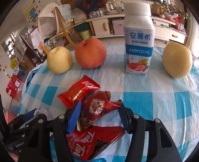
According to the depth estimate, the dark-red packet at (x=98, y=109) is 97 mm from the camera.
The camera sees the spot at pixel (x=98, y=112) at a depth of 96 mm.
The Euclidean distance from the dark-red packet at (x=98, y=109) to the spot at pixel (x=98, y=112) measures 3 mm.
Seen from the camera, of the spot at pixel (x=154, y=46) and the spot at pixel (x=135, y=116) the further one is the spot at pixel (x=154, y=46).
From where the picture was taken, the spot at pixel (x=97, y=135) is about 78 mm away.
